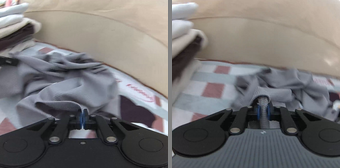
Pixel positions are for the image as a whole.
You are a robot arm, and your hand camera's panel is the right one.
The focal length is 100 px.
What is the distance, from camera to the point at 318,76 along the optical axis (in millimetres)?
501

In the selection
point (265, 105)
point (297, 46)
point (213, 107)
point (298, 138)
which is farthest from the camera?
point (297, 46)

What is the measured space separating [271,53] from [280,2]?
0.266 metres

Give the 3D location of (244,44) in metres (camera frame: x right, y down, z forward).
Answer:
(-0.056, -0.186, 0.430)

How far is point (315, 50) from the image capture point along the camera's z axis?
44.0cm

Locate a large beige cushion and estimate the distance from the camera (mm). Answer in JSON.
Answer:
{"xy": [274, 38], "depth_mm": 416}

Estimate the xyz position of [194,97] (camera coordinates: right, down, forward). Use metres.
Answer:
(-0.192, 0.040, 0.257)

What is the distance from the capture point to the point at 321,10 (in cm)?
29.7

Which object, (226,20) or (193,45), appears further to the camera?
(226,20)

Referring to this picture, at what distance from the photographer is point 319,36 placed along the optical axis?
0.388 m

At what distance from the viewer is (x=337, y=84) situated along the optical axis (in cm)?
48.4

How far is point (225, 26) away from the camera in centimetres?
37.6

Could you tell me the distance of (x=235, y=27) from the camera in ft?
1.253

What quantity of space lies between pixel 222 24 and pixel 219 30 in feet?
0.101

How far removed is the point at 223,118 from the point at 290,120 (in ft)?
0.186

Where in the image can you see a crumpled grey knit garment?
(287, 82)

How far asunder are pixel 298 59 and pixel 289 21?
0.208 meters

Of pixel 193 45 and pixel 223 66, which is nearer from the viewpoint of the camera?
pixel 193 45

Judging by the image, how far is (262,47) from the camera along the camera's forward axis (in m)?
0.442

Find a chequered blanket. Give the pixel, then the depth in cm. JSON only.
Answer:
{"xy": [213, 89], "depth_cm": 30.0}
